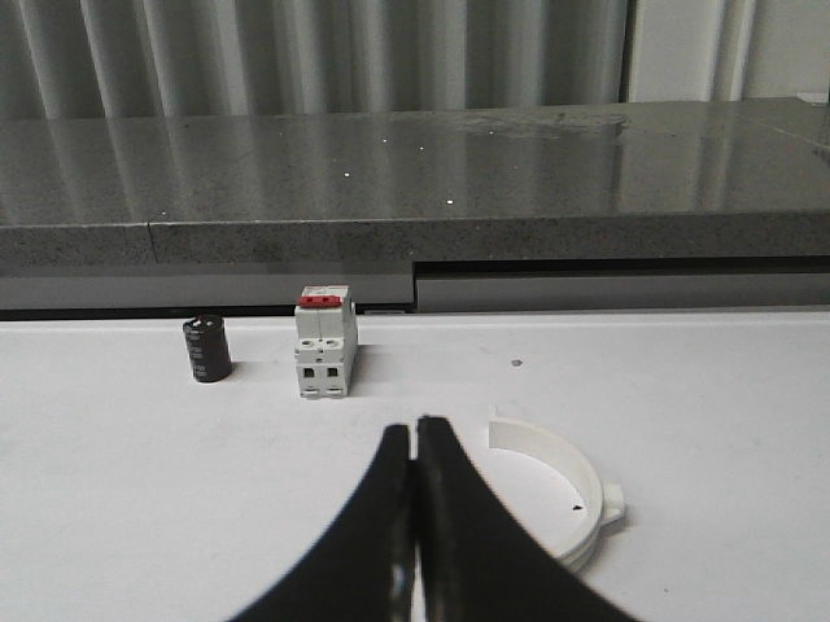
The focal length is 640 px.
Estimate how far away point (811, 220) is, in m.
0.541
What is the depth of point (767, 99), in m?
1.097
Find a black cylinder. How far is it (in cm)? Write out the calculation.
Position in the image: (205, 340)
Edges: (201, 315), (214, 381)
Span in the image = sqrt((214 - 201)^2 + (381 - 315)^2) = 67 px
Physical span: about 5.3 cm
Distance = focal length * physical span / span in the image = 640 * 5.3 / 67 = 50.6 cm
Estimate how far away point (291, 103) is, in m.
1.122
